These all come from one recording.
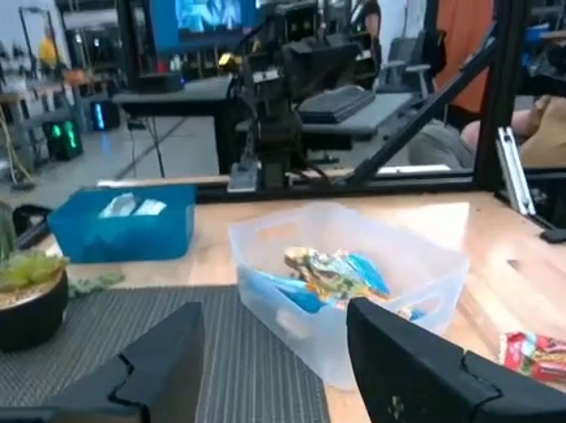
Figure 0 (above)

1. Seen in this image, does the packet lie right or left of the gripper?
right
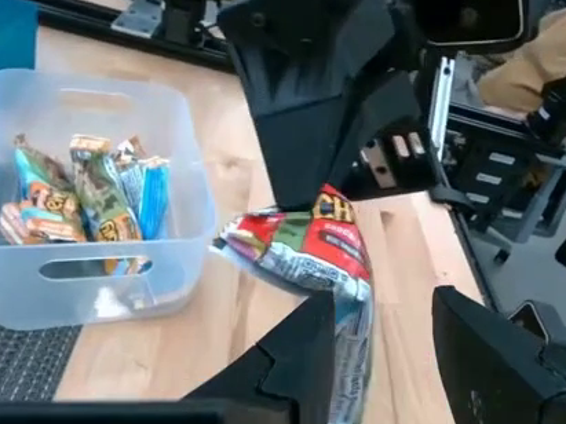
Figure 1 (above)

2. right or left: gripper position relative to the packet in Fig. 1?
right
